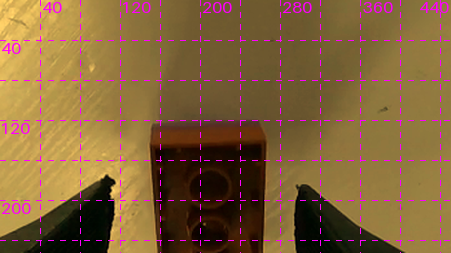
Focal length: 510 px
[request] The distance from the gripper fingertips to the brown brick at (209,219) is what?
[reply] 0.01m
